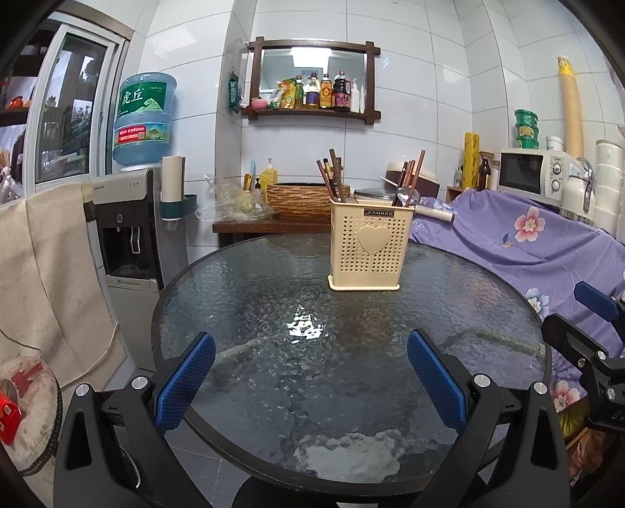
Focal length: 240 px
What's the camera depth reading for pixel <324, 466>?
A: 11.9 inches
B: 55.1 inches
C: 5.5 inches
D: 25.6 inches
C
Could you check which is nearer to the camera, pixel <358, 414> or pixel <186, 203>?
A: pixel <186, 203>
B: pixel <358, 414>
B
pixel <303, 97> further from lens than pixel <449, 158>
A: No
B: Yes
A
